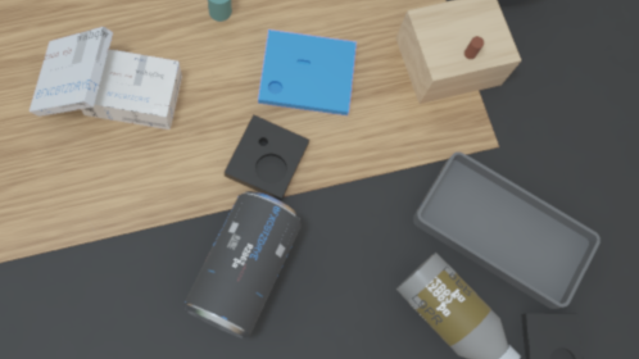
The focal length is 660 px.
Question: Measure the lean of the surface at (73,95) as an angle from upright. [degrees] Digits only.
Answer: 54

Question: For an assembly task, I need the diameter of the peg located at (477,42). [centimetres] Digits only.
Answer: 1.3

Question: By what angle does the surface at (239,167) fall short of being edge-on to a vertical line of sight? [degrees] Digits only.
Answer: 90

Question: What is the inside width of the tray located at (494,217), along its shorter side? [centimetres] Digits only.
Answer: 8.0

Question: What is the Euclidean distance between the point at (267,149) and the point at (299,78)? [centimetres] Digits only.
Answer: 8.7

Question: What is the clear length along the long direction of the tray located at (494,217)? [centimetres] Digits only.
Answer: 16.2

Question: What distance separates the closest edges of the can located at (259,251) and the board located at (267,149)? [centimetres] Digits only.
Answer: 1.7

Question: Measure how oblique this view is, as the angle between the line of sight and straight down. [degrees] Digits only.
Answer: 19

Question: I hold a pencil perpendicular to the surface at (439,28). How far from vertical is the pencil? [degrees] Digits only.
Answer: 0

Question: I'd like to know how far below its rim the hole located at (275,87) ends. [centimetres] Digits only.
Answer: 0.6

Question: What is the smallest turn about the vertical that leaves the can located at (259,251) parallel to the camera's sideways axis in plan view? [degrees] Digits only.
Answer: 66

